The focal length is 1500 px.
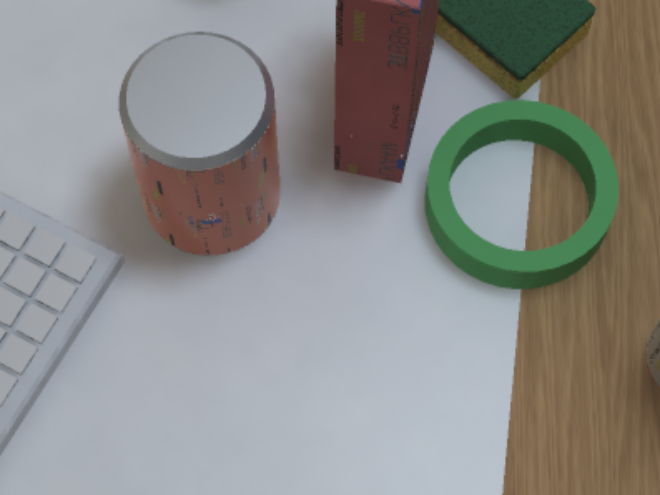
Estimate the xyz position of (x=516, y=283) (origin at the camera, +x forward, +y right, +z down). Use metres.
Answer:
(0.783, 0.096, 0.019)

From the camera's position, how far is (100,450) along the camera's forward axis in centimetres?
75.4

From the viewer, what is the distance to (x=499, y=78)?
829 millimetres

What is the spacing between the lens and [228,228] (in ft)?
2.509

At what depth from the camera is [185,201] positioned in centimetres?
73.3

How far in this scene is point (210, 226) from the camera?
0.759 m

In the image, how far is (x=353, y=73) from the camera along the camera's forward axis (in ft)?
2.359

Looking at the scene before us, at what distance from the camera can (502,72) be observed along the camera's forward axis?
82.1 cm

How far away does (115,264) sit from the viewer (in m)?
0.782

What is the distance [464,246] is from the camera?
774 millimetres

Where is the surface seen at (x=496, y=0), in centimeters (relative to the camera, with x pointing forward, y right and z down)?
(82.9, 9.0, -13.4)
